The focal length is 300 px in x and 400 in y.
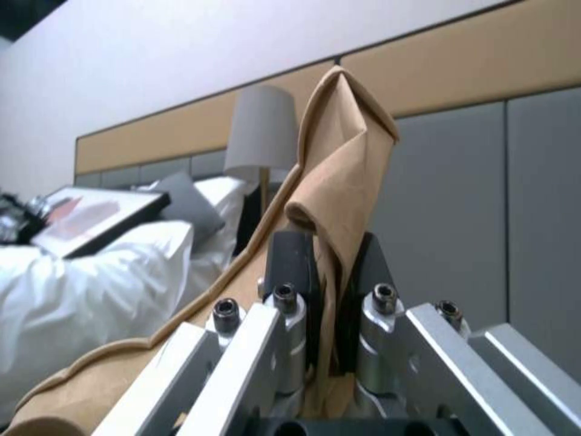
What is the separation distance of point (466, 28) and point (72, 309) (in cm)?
124.9

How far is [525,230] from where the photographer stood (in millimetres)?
838

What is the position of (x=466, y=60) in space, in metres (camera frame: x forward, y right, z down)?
(0.931, 0.561, -0.376)

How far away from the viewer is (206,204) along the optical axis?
3.643 feet

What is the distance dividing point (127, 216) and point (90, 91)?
5.635 feet

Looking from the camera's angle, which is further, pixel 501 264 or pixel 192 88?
pixel 192 88

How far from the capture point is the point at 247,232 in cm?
126.6

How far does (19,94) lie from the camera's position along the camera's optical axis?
274.4cm

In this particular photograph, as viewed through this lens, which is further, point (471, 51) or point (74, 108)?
point (74, 108)

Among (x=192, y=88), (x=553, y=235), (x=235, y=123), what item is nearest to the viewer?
(x=553, y=235)

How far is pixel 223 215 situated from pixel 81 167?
1.60 metres

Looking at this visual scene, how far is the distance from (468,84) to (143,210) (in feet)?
3.48

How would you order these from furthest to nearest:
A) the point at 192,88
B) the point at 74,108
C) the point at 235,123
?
the point at 74,108 → the point at 192,88 → the point at 235,123

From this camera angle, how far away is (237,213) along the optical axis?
1231mm

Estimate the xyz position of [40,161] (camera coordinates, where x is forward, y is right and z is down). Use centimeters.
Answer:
(249.4, -214.4, -35.7)

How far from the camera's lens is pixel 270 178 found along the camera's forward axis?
3.932 ft

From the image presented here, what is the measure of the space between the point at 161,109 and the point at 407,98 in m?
1.37

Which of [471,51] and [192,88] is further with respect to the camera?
[192,88]

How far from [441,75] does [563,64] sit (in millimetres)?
303

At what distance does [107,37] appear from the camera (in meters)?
2.02

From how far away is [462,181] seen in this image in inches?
36.38

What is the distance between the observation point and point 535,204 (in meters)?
0.83

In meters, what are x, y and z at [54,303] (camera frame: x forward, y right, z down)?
(0.625, -0.508, 0.139)
